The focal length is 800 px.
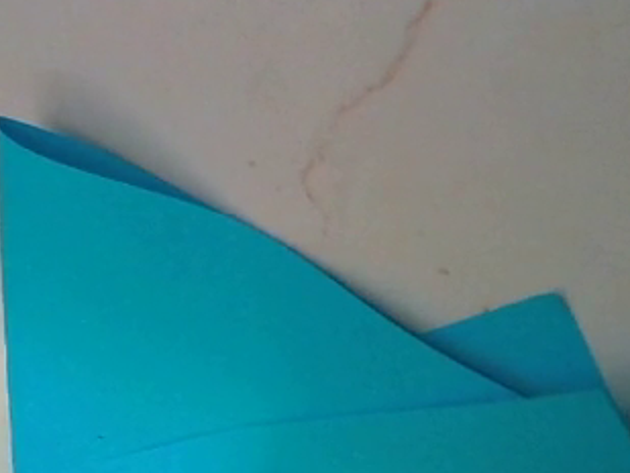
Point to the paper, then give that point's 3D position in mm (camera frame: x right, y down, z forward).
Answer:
[192, 347], at (-14, 13, 93)

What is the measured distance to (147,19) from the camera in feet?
0.285

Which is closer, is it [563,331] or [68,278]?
[563,331]

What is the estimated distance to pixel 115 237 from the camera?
0.316 ft

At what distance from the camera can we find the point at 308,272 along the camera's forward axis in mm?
78

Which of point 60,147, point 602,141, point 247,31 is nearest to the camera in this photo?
point 602,141

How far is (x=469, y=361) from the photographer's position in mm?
69

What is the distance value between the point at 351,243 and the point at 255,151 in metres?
0.014

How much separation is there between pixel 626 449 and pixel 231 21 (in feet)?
0.168

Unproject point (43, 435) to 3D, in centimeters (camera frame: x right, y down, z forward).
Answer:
(-4.1, 3.0, 11.9)

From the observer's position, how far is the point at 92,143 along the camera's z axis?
100 millimetres

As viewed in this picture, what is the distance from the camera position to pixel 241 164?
8.2 cm

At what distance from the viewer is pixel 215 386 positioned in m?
0.092

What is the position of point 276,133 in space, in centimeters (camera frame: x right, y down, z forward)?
(-0.4, -1.0, 7.8)

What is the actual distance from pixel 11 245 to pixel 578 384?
0.080 meters

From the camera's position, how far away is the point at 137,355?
0.100m

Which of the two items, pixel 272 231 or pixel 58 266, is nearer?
pixel 272 231

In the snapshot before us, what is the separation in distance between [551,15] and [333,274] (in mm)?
31
